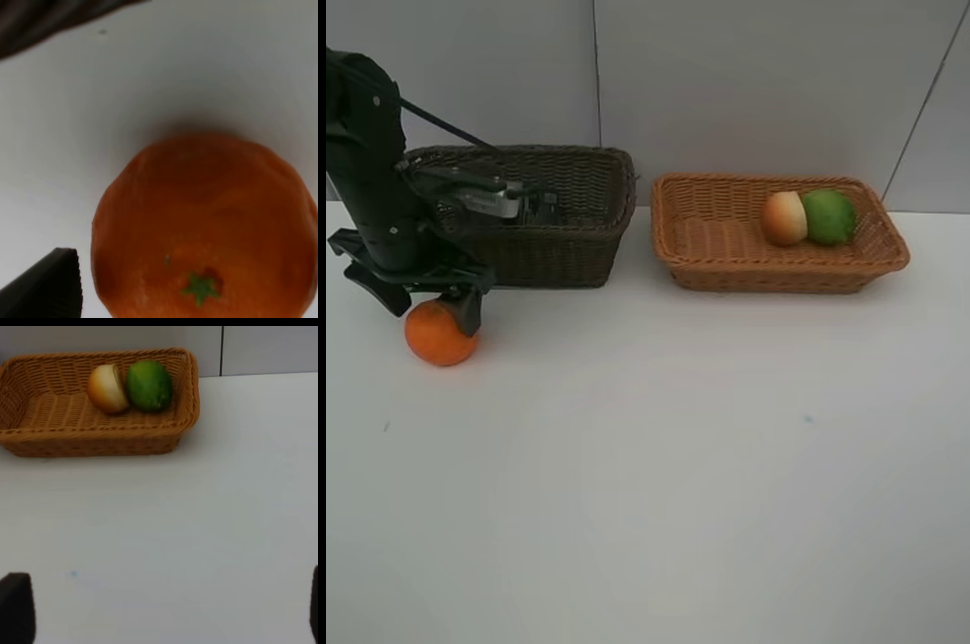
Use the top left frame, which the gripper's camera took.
> how much sideways and how much vertical for the gripper to target the mandarin seen at (208,228)
(in cm)
0.1 to the left, then 1.9 up
